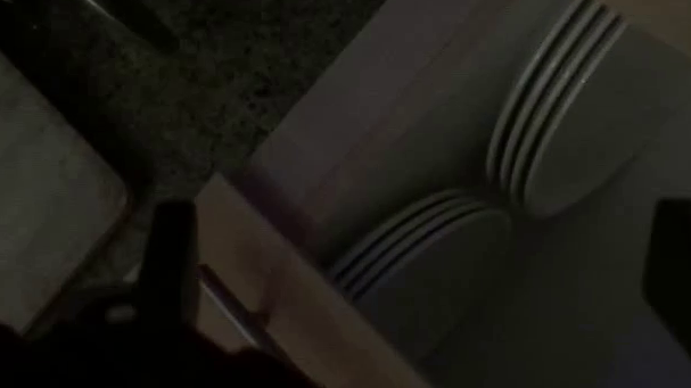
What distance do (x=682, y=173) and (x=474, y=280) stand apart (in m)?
0.192

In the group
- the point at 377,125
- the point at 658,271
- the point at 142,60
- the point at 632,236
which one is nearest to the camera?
the point at 658,271

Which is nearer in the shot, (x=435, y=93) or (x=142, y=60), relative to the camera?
(x=435, y=93)

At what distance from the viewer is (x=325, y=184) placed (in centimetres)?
48.4

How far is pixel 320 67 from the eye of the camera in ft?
2.742

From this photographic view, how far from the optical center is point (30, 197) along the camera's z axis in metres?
0.863

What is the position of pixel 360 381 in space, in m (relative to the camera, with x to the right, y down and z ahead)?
(0.007, 0.099, 0.449)

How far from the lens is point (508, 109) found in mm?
531

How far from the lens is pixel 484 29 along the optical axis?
50.0 cm

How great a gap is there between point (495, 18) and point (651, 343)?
0.999ft

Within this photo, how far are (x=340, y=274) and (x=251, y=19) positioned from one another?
17.69 inches

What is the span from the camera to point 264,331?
0.455 metres

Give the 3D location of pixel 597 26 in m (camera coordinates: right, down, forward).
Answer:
(0.143, -0.097, 0.489)

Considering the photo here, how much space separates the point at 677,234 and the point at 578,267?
0.547 m

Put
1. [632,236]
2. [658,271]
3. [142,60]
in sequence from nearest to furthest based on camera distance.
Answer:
[658,271], [632,236], [142,60]

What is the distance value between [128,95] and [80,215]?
15.0cm

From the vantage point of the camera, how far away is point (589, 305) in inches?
26.76

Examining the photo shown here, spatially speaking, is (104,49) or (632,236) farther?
(104,49)

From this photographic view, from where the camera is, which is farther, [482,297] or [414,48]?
[482,297]

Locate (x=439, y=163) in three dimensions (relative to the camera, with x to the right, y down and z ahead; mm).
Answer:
(59, -20, 534)

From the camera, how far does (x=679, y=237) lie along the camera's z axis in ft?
0.511

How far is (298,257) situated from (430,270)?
10.9 cm

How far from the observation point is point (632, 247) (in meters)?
0.679
